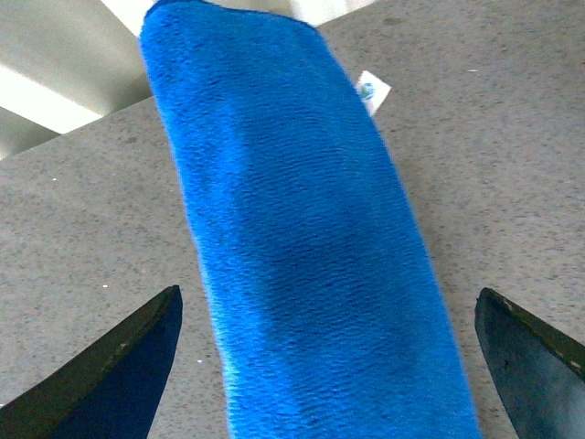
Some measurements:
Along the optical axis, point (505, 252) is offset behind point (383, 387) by 0.13 m.
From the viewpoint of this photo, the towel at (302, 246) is 0.14 m away.
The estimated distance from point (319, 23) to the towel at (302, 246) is 0.30 m.
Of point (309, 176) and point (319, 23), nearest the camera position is point (309, 176).
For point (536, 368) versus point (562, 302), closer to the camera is point (536, 368).
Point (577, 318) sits 0.25 m from the camera.
